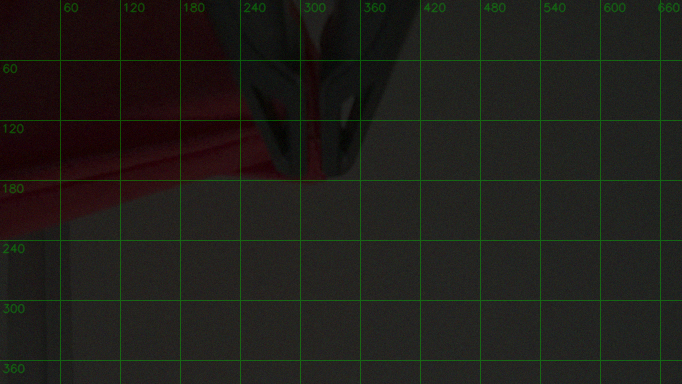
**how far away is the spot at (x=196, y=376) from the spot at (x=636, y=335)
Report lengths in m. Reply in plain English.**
0.34 metres or so.

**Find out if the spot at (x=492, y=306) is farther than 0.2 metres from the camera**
Yes.

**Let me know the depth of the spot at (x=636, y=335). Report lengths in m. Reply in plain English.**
0.37 metres from the camera.

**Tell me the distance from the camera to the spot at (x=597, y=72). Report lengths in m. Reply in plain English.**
Roughly 0.42 metres.

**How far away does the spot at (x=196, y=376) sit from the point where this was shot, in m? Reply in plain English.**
The camera is 0.40 metres from the spot at (x=196, y=376).

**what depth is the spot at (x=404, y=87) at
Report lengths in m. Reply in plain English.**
0.44 metres from the camera.

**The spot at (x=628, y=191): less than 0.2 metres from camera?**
No.

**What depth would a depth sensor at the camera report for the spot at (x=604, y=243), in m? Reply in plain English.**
Maybe 0.39 metres.

